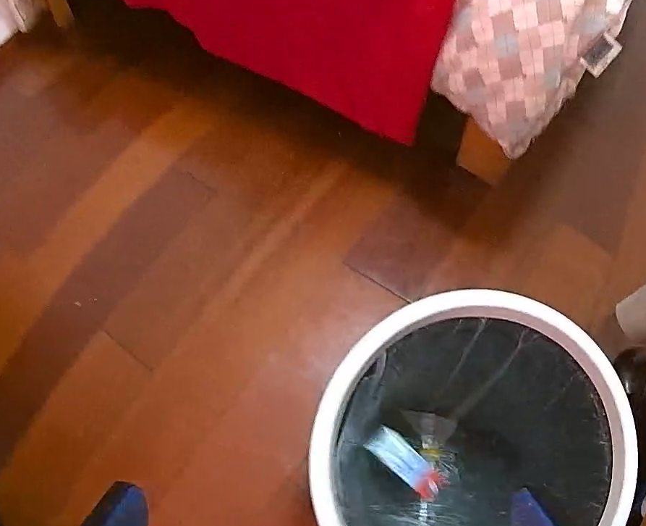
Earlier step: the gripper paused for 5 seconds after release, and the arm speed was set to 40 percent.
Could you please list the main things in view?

Bin, red fabric, checked fabric, wooden floor

I need to know: is pixel (207, 77) nearer the camera than pixel (508, 345) is?

No.

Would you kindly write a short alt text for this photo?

A round, white-rimmed bin with a dark liner stands on a wooden floor near red and checked fabric.

Which of the round white trash bin at (475, 301) and the pink checked pillow at (533, 10) is the camera farther from?

The pink checked pillow.

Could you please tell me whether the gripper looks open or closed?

Open

How far is pixel (66, 271) located from the round white trash bin at (475, 301)? I need it in metres.

Approx. 0.657 metres.

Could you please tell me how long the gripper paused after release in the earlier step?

5 seconds

